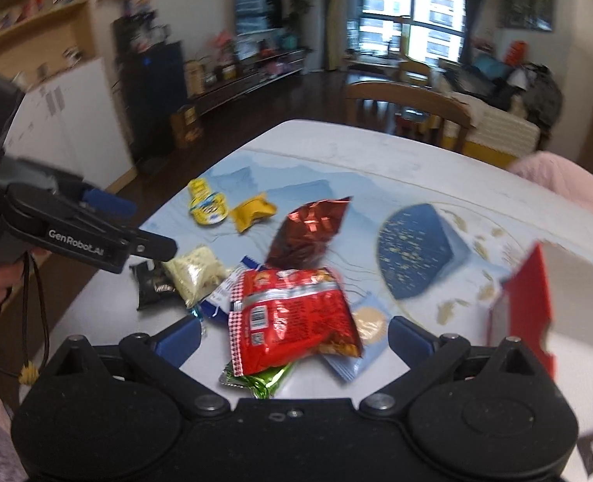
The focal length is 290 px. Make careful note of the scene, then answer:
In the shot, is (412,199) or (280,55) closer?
(412,199)

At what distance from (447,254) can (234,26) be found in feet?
11.632

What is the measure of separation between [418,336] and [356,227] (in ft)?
0.922

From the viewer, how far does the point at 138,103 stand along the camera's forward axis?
1.731 meters

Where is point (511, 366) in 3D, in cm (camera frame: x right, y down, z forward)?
(7.0, 4.0, 6.8)

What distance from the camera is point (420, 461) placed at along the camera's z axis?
1.47 inches

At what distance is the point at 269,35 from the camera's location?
3267 millimetres

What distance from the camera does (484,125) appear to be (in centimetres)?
148.0

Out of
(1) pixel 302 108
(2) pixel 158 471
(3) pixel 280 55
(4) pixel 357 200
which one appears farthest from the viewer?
(3) pixel 280 55

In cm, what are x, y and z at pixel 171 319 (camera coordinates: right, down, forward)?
(-12.9, 8.0, 27.3)

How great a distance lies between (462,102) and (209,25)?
2559mm

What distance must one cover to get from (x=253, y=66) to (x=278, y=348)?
3.514 meters

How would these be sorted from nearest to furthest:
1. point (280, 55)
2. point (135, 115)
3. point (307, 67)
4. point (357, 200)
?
point (357, 200) → point (135, 115) → point (280, 55) → point (307, 67)

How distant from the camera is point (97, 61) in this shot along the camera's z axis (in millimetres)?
1240

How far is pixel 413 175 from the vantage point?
464 mm

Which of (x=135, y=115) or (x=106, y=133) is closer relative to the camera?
(x=106, y=133)

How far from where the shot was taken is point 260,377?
0.697ft

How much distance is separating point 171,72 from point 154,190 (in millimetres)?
996

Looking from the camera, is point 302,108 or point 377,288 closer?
point 377,288

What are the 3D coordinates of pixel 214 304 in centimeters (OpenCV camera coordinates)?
(-8.0, 6.2, 27.0)

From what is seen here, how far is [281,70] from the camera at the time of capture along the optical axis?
3387 mm

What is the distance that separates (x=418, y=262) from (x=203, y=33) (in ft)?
10.336

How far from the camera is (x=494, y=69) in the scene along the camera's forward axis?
86.57 inches
